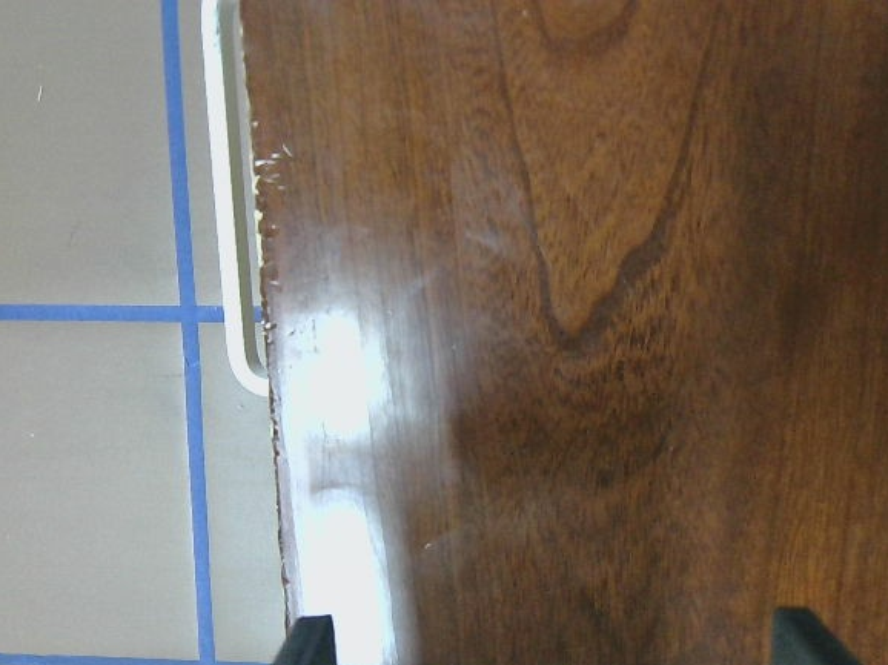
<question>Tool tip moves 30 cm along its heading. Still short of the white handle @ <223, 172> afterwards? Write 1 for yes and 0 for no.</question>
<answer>0</answer>
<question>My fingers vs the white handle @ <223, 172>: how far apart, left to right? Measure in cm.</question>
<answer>left by 12 cm</answer>
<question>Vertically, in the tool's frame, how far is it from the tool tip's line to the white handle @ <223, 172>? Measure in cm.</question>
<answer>up by 12 cm</answer>
